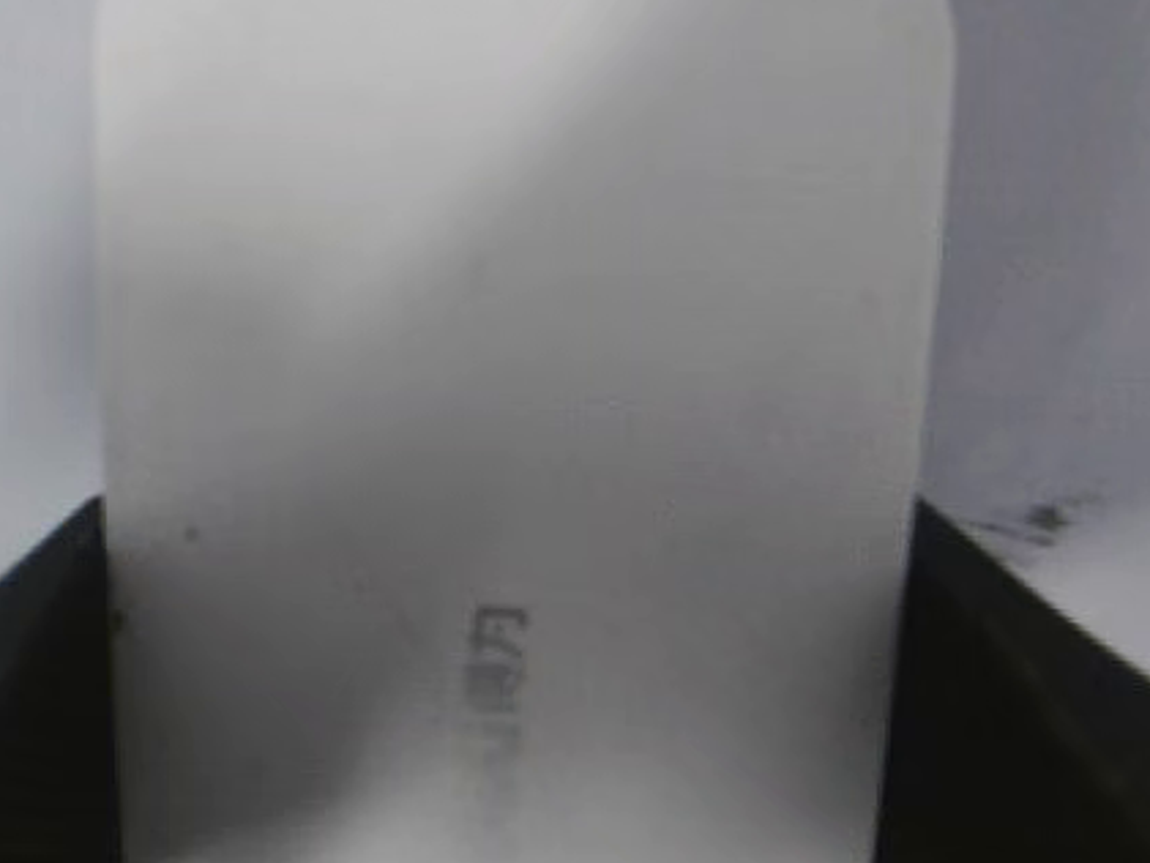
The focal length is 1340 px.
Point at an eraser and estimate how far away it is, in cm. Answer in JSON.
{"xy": [514, 402], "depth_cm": 9.5}
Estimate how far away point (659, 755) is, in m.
0.100
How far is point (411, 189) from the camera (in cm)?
9.2
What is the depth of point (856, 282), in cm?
9.3
